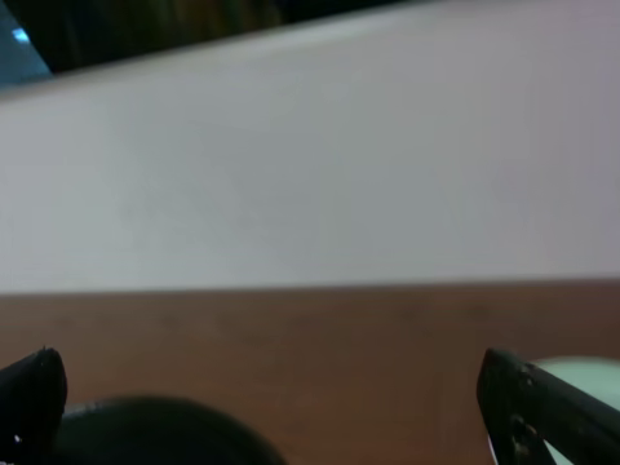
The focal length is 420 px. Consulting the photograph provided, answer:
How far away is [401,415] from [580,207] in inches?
14.82

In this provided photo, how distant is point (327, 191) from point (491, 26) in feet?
0.927

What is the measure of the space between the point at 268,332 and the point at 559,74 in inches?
18.75

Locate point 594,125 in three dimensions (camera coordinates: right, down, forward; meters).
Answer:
(0.341, -0.129, 0.541)

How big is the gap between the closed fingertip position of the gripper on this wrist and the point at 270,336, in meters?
0.462

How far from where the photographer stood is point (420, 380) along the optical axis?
0.437 m

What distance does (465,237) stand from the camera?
0.607 metres

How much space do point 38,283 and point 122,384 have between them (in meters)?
0.414

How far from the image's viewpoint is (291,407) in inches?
16.31

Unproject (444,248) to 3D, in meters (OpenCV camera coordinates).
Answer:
(0.188, 0.023, 0.616)

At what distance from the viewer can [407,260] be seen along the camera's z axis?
2.065ft

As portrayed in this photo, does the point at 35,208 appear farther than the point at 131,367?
Yes

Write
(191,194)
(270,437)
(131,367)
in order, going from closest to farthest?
(270,437) → (131,367) → (191,194)

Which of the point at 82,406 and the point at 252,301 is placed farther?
the point at 252,301

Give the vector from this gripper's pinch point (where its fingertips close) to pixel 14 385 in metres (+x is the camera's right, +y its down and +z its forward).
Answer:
(-0.044, -0.006, -0.022)

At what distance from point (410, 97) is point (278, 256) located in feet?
0.966

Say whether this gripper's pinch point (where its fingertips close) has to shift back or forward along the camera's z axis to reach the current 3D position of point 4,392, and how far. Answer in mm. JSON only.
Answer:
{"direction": "back", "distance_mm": 25}

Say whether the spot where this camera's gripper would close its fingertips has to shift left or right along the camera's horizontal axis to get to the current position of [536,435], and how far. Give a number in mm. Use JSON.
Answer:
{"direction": "right", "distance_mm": 53}

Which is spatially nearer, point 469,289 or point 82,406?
point 82,406

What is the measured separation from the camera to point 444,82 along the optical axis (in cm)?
54.6

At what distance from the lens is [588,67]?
522 millimetres

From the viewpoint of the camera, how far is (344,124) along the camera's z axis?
0.578 meters

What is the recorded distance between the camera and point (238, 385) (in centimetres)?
45.3

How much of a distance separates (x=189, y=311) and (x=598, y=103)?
1.974 ft

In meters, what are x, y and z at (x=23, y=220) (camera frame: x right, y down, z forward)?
(-0.517, -0.022, 0.703)

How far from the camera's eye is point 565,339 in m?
0.483

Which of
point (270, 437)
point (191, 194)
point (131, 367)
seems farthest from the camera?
point (191, 194)
